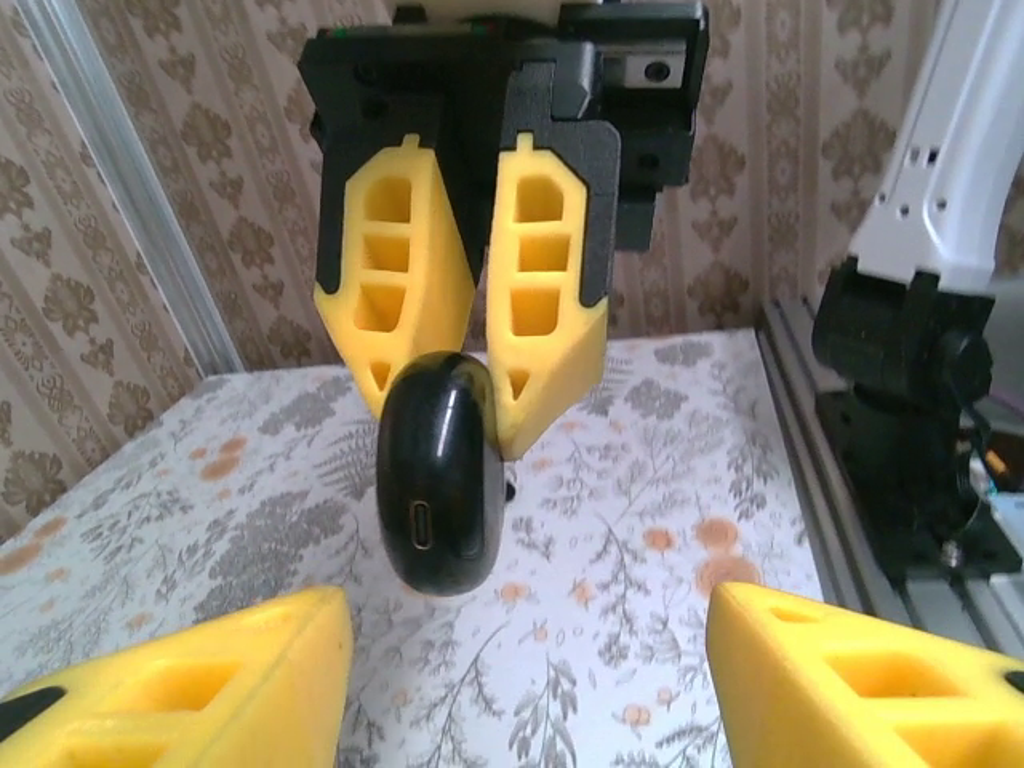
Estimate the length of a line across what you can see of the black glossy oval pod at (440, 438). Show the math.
Real span ≈ 4.6 cm
Edges: (440, 352), (440, 596)
Span in the image = 596 - 352 = 244 px
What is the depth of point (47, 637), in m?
0.460
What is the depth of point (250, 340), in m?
0.875
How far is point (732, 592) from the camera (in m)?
0.085
